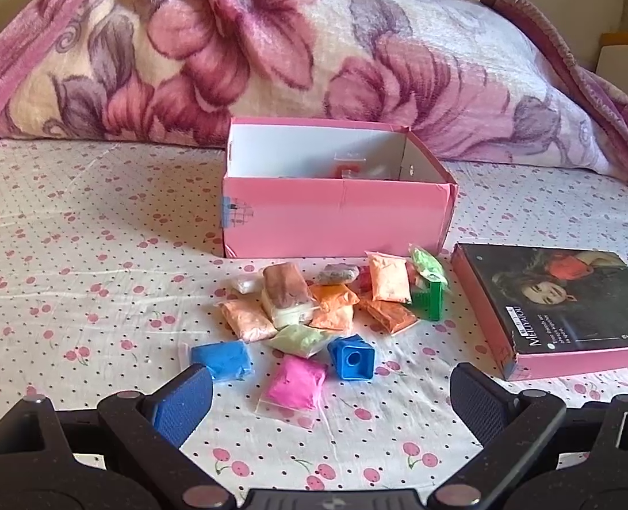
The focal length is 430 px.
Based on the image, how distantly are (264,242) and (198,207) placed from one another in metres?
0.153

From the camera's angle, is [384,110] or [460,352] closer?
[460,352]

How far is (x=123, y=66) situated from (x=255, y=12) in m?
0.261

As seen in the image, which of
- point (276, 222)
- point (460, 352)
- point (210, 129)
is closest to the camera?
point (460, 352)

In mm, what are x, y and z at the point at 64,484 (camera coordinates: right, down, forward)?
(-42, 38, 56)

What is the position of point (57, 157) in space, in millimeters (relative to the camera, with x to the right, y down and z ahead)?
(-489, -188, 702)

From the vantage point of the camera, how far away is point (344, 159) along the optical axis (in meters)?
0.637

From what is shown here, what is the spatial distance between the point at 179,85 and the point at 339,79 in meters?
0.284

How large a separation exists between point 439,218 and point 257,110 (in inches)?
15.24

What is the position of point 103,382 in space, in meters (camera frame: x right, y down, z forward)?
(-0.184, 0.109, 0.331)

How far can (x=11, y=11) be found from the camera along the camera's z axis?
100.7cm

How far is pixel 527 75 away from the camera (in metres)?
0.750

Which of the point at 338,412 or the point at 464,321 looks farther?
the point at 464,321

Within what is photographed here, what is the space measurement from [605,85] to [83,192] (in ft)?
3.776

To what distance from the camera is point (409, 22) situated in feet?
2.359

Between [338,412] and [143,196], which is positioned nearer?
[338,412]

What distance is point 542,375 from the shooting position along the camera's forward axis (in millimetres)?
366

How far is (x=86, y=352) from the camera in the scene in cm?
35.7

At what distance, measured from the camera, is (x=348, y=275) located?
1.413 ft

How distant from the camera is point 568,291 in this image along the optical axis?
446 millimetres

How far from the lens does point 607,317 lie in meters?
0.407

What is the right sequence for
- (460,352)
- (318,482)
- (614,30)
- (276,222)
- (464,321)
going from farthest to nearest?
(614,30)
(276,222)
(464,321)
(460,352)
(318,482)

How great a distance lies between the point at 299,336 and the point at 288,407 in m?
0.073
